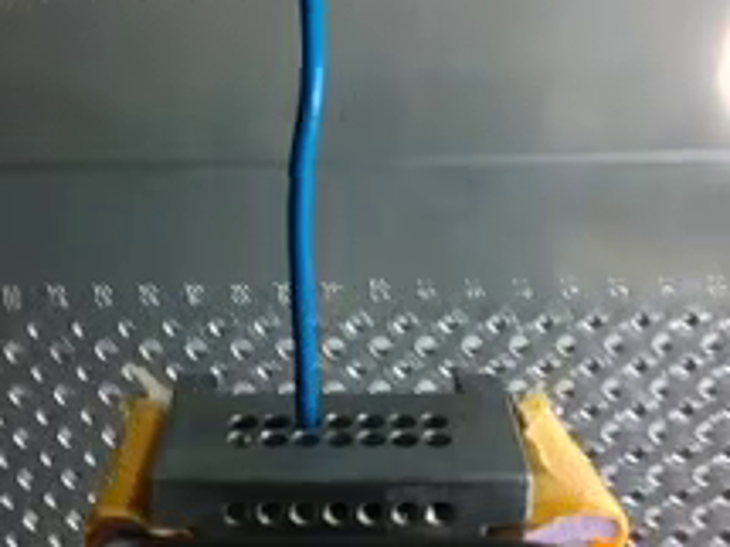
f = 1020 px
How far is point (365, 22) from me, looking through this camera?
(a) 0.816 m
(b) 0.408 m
b
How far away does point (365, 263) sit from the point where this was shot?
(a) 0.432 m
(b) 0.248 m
a
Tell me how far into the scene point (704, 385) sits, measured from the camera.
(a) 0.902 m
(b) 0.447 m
b
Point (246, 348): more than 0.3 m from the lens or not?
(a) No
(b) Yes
b
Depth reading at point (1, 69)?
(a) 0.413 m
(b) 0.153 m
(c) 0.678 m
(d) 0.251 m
a
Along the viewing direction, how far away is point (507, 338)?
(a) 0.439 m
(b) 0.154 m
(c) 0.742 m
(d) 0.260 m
a
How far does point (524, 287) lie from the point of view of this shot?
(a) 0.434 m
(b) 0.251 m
a
